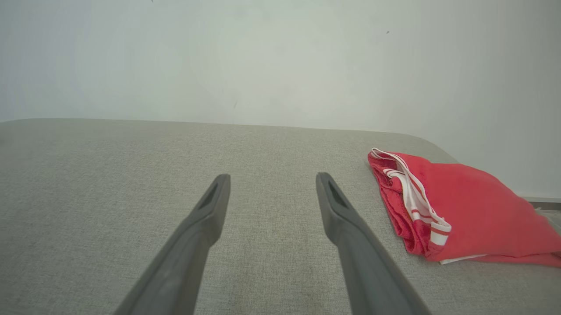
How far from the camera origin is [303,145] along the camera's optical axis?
383 mm

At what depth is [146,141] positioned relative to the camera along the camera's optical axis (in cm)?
36.1

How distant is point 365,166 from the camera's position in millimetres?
335

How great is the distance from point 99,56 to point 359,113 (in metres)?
0.723

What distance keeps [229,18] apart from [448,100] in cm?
61.8

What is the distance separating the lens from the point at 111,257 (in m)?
0.192

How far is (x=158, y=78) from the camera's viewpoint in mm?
582

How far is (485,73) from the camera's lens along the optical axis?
1.803 feet

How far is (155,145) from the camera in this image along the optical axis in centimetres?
34.8

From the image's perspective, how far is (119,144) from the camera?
1.133ft

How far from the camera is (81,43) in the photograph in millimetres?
535

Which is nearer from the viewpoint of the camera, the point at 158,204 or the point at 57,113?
the point at 158,204

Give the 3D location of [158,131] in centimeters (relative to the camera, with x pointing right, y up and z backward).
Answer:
(-23.0, 7.9, -40.2)

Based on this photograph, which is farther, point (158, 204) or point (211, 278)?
point (158, 204)

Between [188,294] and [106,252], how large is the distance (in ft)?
0.625

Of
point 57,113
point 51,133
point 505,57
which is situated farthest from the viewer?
point 57,113

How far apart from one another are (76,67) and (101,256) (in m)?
0.655

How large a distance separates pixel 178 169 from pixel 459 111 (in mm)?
739

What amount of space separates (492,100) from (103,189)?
896 mm

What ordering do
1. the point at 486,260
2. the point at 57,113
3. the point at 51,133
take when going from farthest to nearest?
1. the point at 57,113
2. the point at 51,133
3. the point at 486,260

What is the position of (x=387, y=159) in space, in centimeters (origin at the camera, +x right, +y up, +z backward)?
(14.6, 1.9, -29.9)

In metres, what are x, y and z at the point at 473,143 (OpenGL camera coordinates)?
(0.591, 0.093, -0.652)
